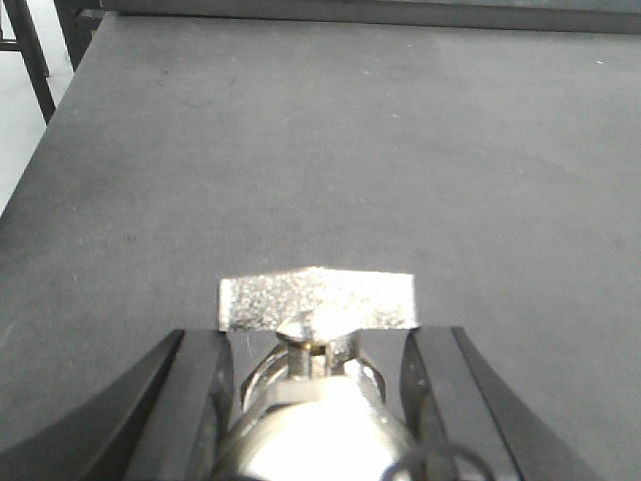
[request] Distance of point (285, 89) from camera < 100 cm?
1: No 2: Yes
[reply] 2
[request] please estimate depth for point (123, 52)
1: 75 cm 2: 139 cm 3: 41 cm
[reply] 1
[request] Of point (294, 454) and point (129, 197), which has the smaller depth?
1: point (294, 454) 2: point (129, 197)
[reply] 1
